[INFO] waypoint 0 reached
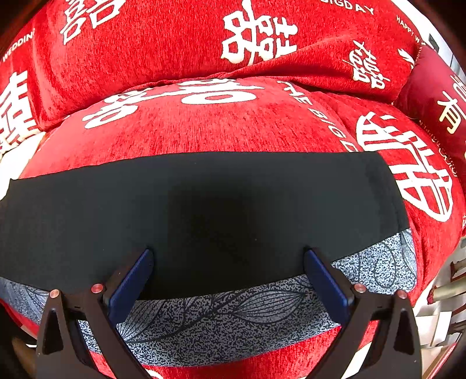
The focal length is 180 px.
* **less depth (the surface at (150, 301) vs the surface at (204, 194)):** surface at (150, 301)
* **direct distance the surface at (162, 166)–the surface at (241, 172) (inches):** 2.3
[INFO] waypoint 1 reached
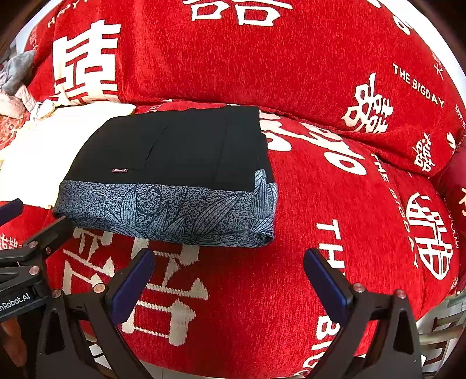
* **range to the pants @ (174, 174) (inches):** 6.8
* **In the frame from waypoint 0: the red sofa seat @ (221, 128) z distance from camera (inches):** 7.6
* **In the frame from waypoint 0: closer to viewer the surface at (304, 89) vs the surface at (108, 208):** surface at (108, 208)
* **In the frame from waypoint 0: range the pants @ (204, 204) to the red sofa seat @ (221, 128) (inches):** 4.5
